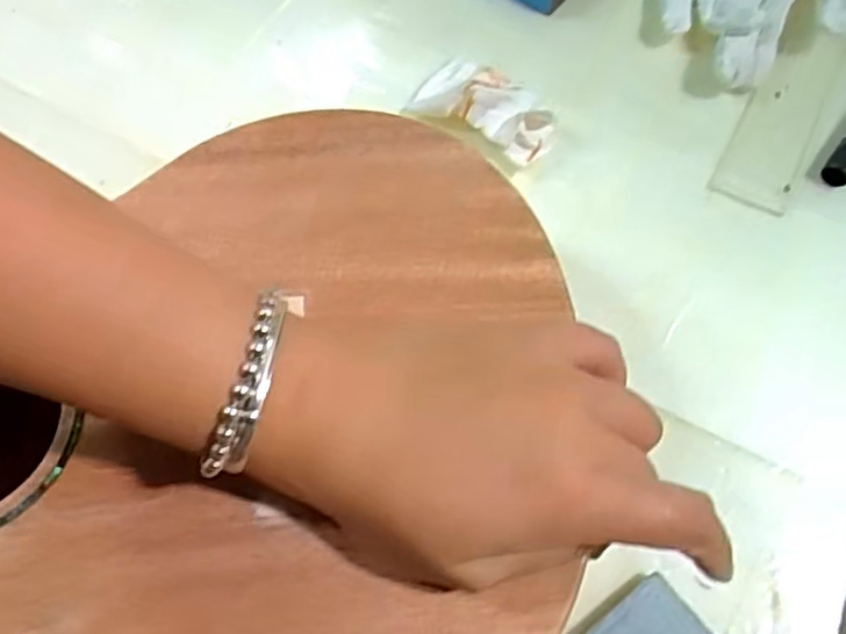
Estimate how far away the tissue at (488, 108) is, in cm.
38.2
